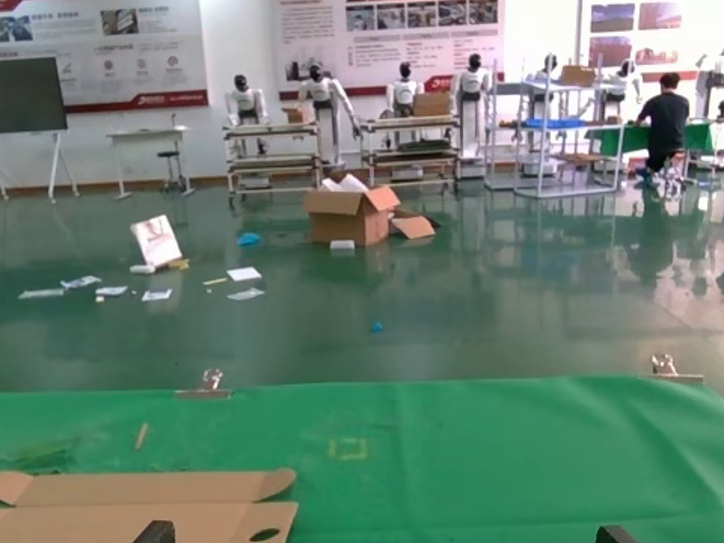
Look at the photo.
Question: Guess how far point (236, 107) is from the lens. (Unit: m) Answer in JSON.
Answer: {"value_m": 6.77}

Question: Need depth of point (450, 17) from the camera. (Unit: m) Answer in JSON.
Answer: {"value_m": 6.72}

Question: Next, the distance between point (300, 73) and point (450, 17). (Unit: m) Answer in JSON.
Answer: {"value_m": 1.80}

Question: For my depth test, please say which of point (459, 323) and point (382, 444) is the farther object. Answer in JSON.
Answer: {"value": "point (459, 323)"}

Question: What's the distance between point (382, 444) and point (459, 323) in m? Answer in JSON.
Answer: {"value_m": 2.40}

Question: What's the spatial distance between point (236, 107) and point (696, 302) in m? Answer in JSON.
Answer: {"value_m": 5.22}

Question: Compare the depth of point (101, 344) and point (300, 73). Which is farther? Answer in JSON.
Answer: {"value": "point (300, 73)"}

